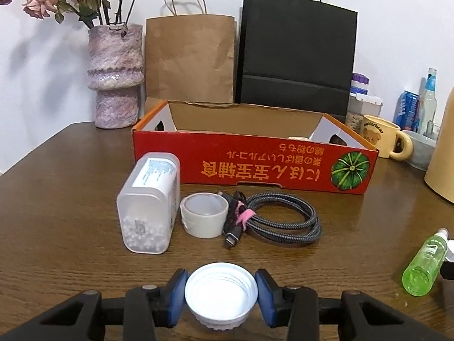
> Looking at this photo, is the white cap located at (220, 292) or the mug located at (380, 132) farther from where the picture was taken? Tell me briefly.
That's the mug.
> Check whether the width of the white cap located at (220, 292) is under 1 cm. True or false?
False.
